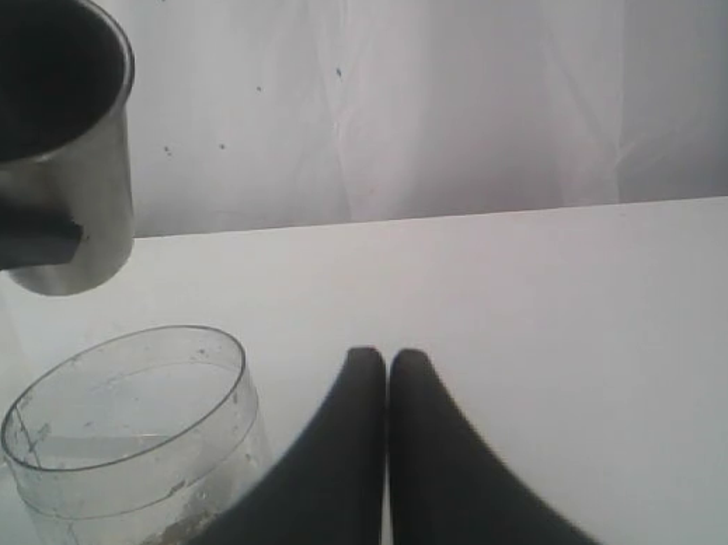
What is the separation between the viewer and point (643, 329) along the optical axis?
498mm

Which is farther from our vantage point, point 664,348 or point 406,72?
point 406,72

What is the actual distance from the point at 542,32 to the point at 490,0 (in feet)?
0.23

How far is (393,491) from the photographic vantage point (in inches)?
3.99

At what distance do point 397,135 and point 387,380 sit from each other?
0.77 meters

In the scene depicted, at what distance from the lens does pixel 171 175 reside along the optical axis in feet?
3.08

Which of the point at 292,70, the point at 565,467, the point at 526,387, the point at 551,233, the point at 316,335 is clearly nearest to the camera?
the point at 565,467

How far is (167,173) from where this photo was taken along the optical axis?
938 mm

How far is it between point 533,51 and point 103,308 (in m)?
0.55

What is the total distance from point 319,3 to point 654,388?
1.922 feet

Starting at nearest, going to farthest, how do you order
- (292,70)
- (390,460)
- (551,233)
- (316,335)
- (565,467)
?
(390,460) → (565,467) → (316,335) → (551,233) → (292,70)

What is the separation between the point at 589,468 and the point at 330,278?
0.36 m

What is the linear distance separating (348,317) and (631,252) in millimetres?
263

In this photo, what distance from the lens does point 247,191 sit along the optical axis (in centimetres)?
92.7

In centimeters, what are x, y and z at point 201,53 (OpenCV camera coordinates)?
(-20.3, -27.4, 85.7)

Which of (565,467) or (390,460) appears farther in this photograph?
(565,467)

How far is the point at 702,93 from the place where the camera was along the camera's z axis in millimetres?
778

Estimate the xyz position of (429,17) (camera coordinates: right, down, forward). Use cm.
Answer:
(7.6, -29.6, 78.8)

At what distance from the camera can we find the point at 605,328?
0.51 m

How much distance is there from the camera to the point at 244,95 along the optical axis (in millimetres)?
869

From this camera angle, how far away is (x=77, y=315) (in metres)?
0.70

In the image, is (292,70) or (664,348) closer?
(664,348)

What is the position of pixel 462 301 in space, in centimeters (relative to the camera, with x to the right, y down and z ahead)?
(8.3, 2.5, 58.7)
